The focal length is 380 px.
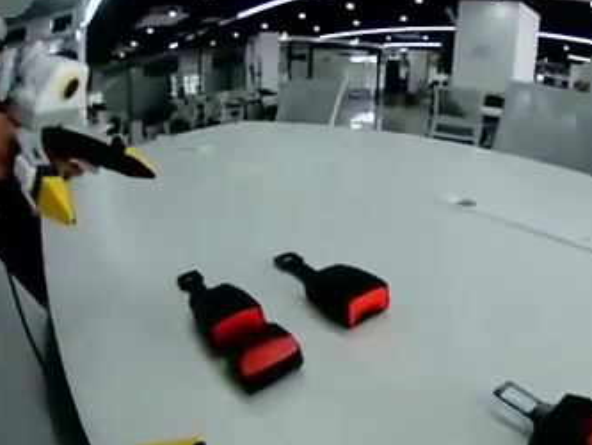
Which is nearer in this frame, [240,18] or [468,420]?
[468,420]

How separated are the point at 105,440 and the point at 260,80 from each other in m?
6.998

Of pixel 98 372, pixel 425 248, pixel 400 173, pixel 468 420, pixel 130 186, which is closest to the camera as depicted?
pixel 468 420

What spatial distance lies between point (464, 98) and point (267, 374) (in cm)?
369.8

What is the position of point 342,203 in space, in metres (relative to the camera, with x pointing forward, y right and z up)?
(0.605, 0.074, 0.030)

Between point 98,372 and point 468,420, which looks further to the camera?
point 98,372

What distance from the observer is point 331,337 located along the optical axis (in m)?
0.298

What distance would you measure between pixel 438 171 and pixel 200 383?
69.6cm

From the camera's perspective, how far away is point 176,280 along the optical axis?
16.27 inches

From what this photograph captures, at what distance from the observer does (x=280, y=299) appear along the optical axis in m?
0.357

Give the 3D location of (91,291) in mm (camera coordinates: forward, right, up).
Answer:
(413, -260, -69)

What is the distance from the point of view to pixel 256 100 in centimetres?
526.7

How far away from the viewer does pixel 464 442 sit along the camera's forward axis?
18.3cm

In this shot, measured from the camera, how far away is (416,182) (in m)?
0.712

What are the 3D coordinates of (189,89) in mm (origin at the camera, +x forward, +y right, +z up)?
(6384, -2047, 2404)

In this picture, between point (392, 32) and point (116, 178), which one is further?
point (392, 32)

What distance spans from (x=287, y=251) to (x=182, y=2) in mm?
6560

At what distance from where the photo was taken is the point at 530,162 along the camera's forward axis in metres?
0.919

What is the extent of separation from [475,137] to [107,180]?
3035 millimetres

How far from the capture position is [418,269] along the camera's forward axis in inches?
15.24

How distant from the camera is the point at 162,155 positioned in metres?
1.225

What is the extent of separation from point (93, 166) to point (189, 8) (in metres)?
6.681

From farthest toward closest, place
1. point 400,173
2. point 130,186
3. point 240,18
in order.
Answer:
point 240,18
point 130,186
point 400,173
